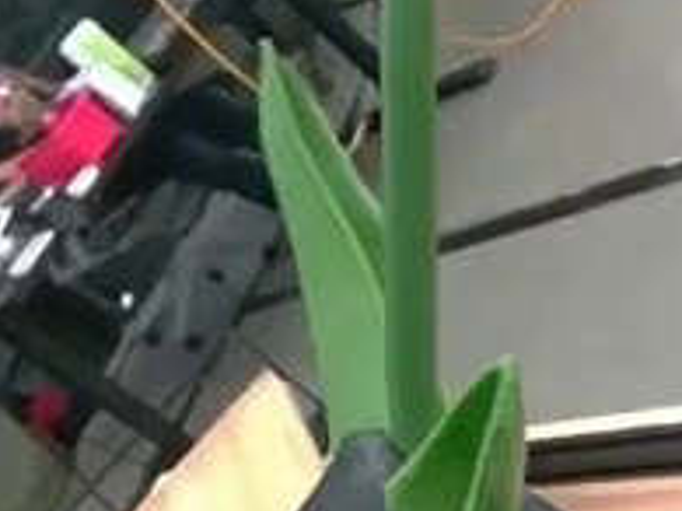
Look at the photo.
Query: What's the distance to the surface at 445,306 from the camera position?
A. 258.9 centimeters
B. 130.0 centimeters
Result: A
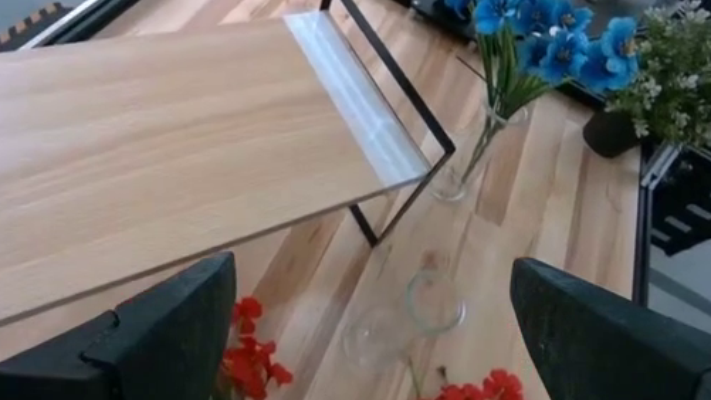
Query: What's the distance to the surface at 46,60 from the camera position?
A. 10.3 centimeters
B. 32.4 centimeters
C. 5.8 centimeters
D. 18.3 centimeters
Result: B
